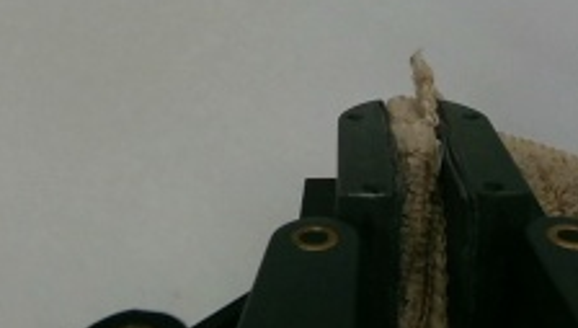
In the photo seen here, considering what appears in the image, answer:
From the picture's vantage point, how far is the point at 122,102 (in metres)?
0.19

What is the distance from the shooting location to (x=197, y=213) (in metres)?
0.17

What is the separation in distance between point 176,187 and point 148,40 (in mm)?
58

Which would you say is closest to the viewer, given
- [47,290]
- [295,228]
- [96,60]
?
[295,228]

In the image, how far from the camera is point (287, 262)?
6.7 cm

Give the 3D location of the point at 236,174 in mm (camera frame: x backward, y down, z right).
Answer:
(-171, 3, -15)

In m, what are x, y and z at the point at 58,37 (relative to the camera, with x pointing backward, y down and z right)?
(-0.203, -0.045, -0.080)

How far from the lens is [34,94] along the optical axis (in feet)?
0.63

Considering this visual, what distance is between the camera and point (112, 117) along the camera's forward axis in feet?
0.61

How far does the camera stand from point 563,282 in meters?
0.06

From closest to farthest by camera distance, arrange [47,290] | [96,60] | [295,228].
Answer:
[295,228] → [47,290] → [96,60]

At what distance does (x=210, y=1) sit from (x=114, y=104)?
0.164ft

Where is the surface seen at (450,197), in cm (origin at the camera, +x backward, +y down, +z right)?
(-8.2, 0.5, 2.4)

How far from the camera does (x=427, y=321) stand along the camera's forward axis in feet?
0.29

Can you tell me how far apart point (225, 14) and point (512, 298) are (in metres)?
0.15

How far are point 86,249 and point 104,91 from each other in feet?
0.17

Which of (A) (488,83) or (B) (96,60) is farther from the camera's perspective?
(B) (96,60)

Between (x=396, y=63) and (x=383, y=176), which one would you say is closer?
(x=383, y=176)

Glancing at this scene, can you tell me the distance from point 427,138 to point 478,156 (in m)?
0.01

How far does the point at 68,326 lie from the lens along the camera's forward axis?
6.22 inches

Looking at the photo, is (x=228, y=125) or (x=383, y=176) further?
(x=228, y=125)

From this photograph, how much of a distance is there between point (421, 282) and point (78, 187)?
121 mm

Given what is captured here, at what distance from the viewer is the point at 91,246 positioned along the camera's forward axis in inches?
6.57
